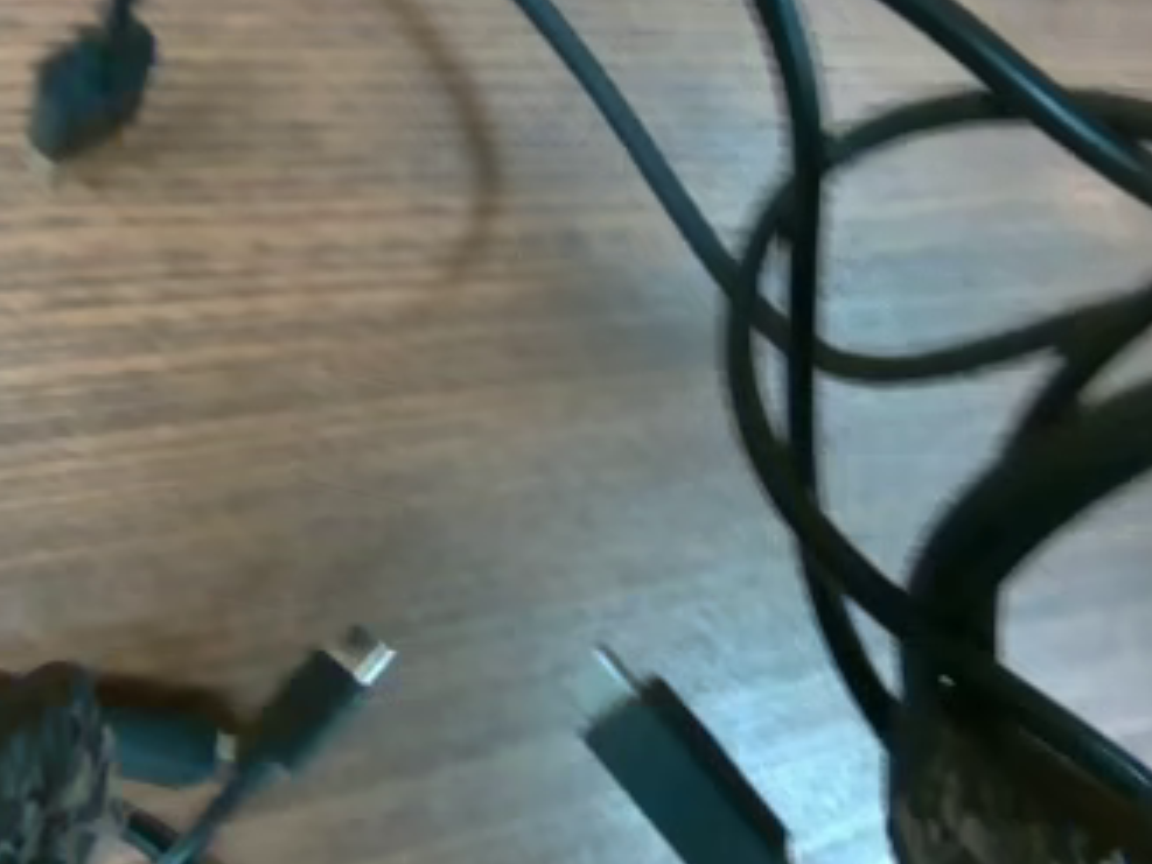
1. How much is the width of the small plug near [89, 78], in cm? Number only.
1.3
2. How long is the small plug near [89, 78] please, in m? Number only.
0.021
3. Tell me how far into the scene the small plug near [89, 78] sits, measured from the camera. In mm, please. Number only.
156
